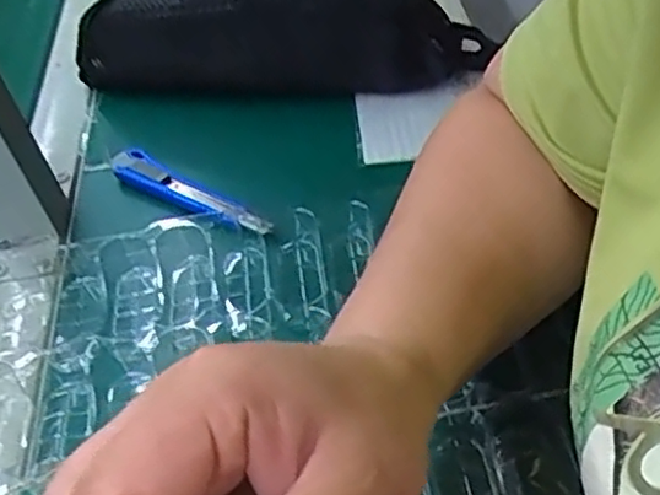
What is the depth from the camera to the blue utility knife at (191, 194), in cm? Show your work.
Edge pixels: (119, 153), (267, 235)
Actual size across the line of sight ≈ 11.1 cm
Size in the image = √((267 − 119)² + (235 − 153)²) = 169 px
Focal length ≈ 770 px
Depth = focal length × actual size ÷ size in the image = 770 × 11.1 ÷ 169 = 50.6 cm
